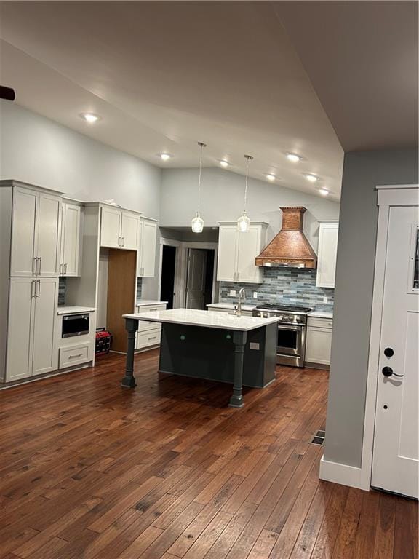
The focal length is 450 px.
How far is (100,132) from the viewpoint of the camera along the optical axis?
6672 mm

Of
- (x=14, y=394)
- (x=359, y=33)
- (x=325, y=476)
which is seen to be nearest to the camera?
(x=359, y=33)

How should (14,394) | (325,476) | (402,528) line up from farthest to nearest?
(14,394), (325,476), (402,528)

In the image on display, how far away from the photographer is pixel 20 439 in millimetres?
3783

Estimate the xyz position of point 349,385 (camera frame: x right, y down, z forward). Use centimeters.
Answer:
(103, 78, 327)

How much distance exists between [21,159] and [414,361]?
5.15 metres

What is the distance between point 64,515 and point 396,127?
9.95ft

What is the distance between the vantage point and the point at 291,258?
735 cm

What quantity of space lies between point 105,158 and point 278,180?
9.42ft

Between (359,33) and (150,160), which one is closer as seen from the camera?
(359,33)

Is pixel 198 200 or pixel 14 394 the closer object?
pixel 14 394

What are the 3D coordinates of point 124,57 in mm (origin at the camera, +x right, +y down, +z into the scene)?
(-555, -1456, 2918)

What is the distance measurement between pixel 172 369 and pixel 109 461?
280 cm

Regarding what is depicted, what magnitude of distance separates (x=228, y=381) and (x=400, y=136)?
398cm

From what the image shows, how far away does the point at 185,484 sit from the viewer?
317 cm

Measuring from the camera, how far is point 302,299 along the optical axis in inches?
307

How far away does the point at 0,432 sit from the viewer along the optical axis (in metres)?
3.91

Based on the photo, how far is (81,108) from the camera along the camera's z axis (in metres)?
5.59

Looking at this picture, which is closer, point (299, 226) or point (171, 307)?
point (299, 226)

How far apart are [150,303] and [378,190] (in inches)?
216

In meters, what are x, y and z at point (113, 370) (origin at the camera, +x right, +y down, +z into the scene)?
(-1.38, 1.30, 6.36)

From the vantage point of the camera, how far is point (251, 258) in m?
7.90

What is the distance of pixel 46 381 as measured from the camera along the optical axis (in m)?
5.62
